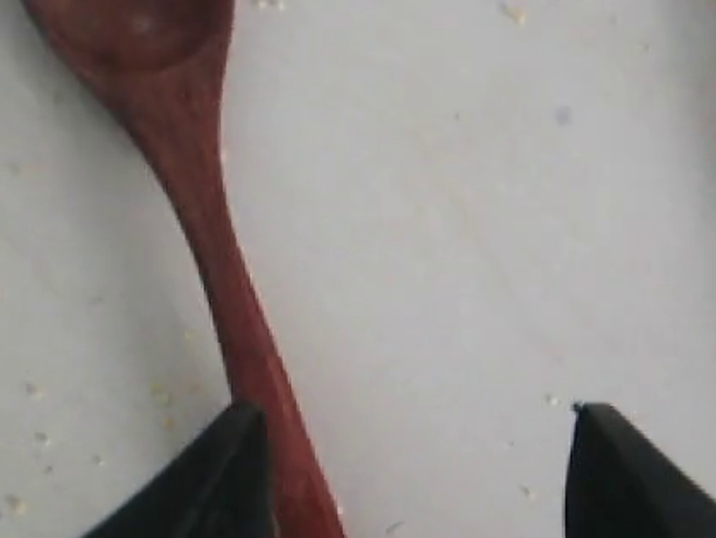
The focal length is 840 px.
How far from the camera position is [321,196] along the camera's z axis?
176 millimetres

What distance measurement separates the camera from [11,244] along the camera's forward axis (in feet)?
0.55

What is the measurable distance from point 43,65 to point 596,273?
122 mm

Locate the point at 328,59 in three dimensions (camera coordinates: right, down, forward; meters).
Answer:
(-0.006, -0.045, 0.182)

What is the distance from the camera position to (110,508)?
15.9cm

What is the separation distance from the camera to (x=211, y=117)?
6.51 inches

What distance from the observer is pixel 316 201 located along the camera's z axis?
176 millimetres

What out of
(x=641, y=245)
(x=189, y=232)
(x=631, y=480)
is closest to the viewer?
(x=631, y=480)

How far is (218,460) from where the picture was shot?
0.323 ft

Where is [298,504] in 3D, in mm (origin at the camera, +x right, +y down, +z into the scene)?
(-10, 42, 155)

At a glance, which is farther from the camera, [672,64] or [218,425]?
[672,64]

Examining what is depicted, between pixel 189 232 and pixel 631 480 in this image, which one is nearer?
pixel 631 480

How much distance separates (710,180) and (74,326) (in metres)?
0.14

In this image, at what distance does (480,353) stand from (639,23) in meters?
0.09

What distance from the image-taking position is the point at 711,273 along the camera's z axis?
184 millimetres

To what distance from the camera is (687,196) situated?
18.7 cm

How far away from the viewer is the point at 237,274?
6.38 inches

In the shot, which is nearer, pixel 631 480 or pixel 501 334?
pixel 631 480

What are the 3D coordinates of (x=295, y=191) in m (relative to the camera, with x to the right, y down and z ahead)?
(-0.013, -0.016, 0.176)

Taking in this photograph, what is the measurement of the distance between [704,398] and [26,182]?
14.5 cm

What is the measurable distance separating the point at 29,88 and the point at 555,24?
114 millimetres

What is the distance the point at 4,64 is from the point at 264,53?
5.0 centimetres

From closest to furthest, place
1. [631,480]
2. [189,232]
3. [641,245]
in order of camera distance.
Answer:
[631,480], [189,232], [641,245]
